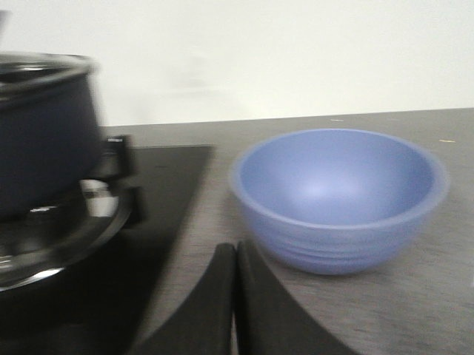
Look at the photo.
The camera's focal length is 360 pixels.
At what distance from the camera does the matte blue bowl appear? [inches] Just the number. 13
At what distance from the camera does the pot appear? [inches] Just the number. 10
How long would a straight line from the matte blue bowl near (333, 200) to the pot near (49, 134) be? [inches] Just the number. 10
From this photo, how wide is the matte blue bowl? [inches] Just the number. 5
